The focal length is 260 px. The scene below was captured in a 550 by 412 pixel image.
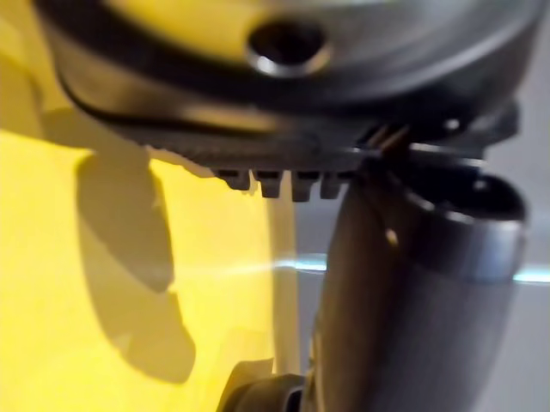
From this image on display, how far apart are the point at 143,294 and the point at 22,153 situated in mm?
61

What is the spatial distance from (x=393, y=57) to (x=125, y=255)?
9.8cm

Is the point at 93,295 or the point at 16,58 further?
the point at 93,295

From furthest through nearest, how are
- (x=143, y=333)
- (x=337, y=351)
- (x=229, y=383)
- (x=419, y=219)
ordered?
1. (x=229, y=383)
2. (x=143, y=333)
3. (x=337, y=351)
4. (x=419, y=219)

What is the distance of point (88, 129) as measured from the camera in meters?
0.08

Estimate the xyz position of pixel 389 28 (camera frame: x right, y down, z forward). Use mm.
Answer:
(16, -29, 39)

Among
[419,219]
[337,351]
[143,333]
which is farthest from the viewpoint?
[143,333]

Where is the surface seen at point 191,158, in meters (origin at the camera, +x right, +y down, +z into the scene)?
(-0.026, -0.017, 0.070)

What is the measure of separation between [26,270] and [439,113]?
99mm

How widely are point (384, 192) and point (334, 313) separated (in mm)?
35

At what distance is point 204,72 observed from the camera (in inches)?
1.67

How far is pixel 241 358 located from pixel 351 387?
17.7 centimetres

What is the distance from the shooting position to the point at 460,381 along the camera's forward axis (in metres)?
0.05

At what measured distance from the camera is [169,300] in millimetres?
116

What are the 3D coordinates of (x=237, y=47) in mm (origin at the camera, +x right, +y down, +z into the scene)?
(-8, -27, 41)

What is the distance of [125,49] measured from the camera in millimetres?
40

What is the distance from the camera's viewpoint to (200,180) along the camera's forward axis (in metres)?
0.14

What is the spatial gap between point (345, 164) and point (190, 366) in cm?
13.1

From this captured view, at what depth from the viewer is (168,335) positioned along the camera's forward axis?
0.12m

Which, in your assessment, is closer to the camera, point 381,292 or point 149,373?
point 381,292

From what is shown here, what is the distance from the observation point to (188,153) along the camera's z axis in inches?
2.55

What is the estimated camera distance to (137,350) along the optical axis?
9.9 centimetres

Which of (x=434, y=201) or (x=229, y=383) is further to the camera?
(x=229, y=383)
